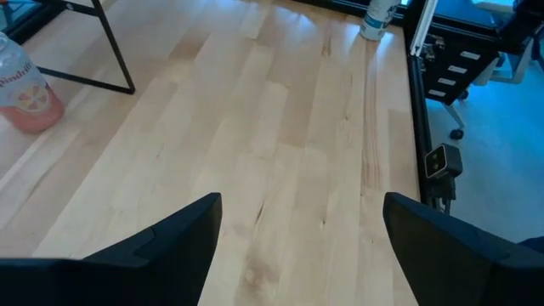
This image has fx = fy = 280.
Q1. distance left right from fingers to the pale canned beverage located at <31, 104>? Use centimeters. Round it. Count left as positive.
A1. 33

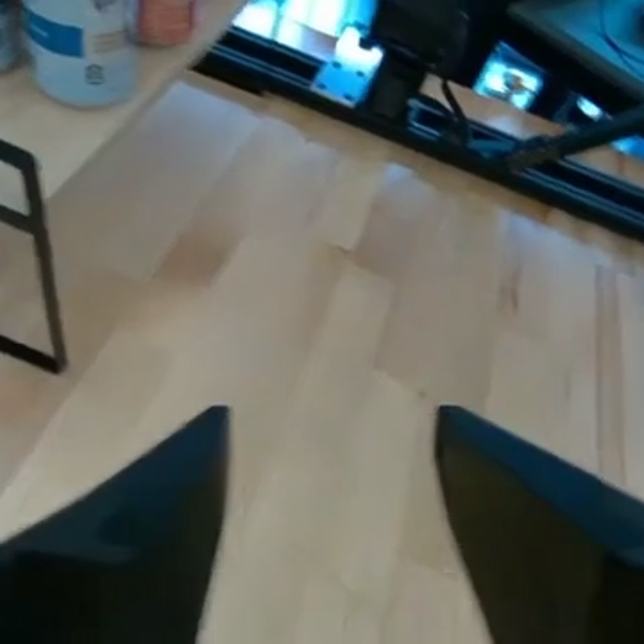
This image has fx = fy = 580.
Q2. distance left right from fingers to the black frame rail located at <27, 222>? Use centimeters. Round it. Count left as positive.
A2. 13

